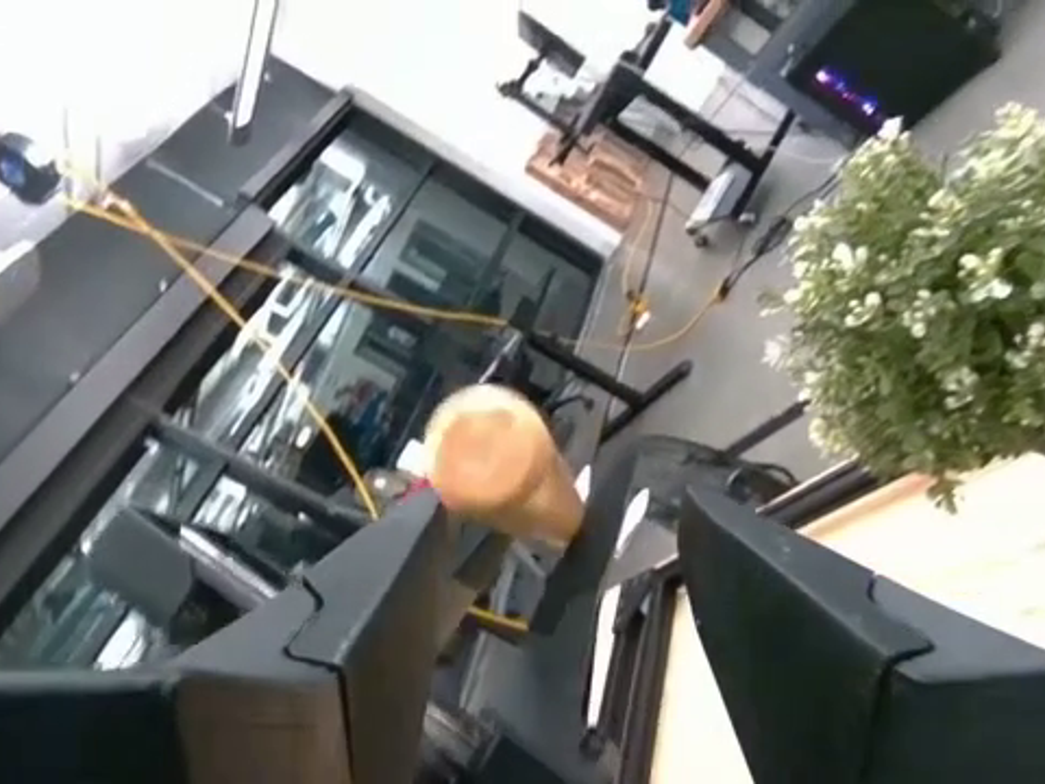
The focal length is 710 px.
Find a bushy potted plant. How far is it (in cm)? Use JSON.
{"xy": [996, 262], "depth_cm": 27.4}
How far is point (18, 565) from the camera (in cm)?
290.1
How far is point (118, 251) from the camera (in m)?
3.585
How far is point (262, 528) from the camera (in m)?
3.671
